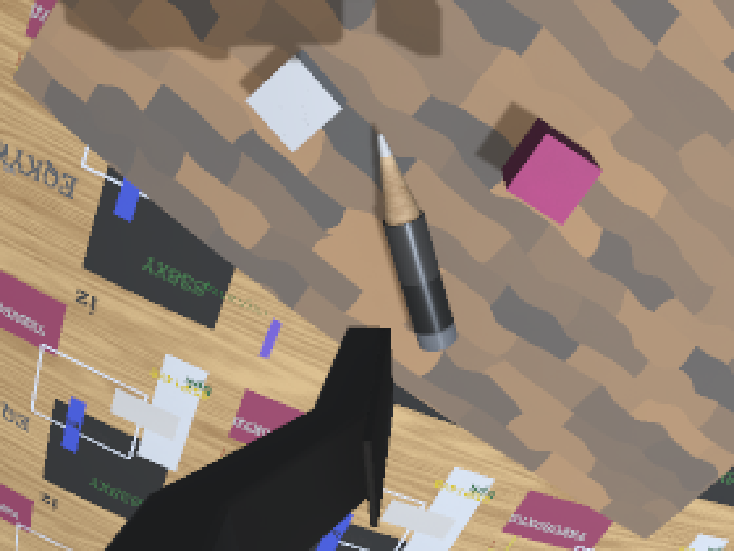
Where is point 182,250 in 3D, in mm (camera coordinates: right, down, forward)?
(-84, -10, 327)

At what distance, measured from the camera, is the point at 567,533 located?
0.380 metres

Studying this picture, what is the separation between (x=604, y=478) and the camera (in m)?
0.359

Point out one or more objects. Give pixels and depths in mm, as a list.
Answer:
- block [297,101]: 273 mm
- marker [415,258]: 295 mm
- cube [549,171]: 265 mm

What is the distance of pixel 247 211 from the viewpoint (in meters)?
0.313

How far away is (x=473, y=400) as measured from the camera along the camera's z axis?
0.343 meters

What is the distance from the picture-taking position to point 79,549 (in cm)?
42.7

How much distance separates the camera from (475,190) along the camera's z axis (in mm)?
298

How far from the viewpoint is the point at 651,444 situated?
0.347 m

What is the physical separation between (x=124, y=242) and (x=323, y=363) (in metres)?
0.107

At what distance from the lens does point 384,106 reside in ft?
0.943

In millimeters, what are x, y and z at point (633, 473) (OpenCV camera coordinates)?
(133, 106, 356)
